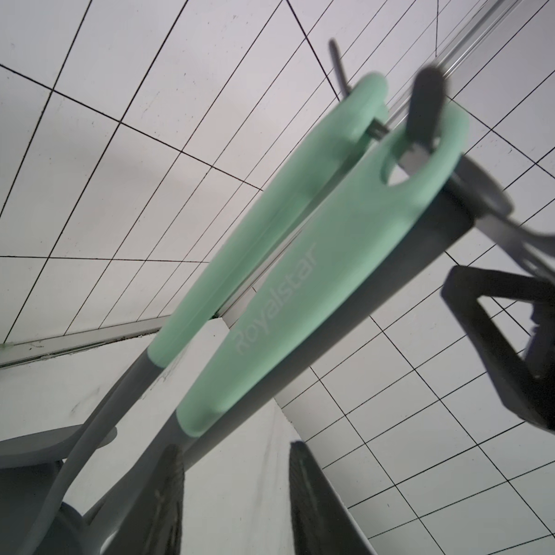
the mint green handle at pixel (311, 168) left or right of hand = right
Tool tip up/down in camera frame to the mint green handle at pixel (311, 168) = up
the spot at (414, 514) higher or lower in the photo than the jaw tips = lower
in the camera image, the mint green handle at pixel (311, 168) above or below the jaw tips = above
